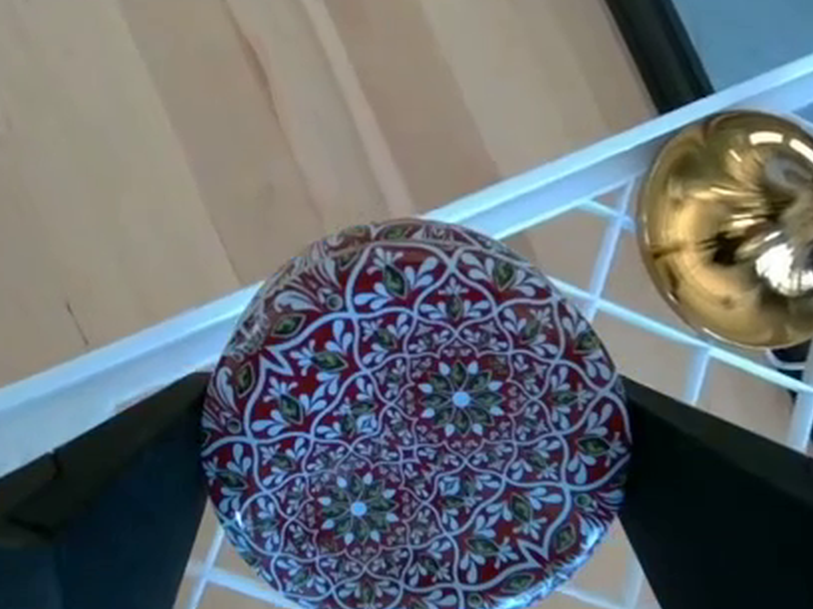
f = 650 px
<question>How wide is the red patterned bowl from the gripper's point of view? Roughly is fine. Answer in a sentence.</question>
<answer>The physical width of the red patterned bowl comes out to 6 centimetres.</answer>
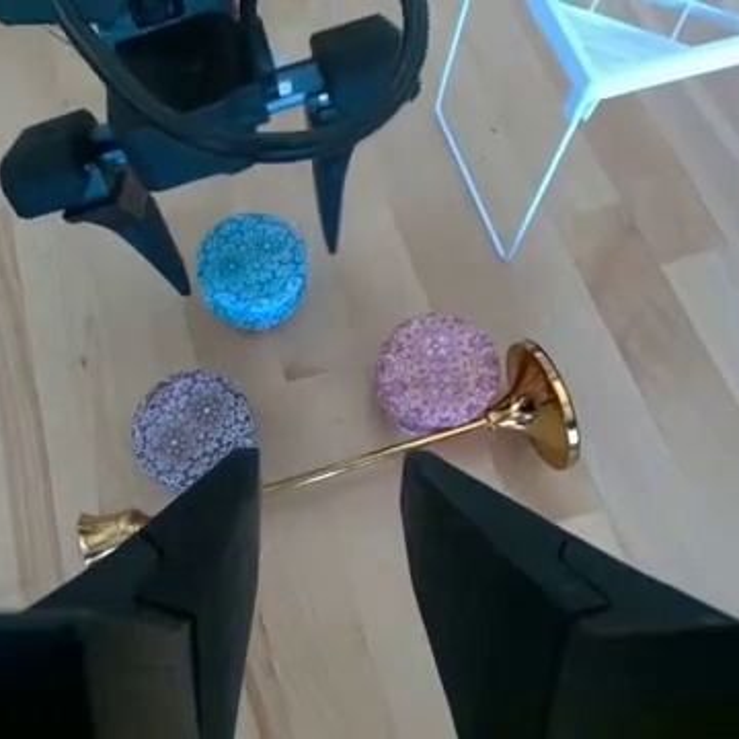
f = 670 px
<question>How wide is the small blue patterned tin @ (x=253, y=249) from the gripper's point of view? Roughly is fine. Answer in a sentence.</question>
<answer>The physical width of the small blue patterned tin @ (x=253, y=249) comes out to 6 centimetres.</answer>
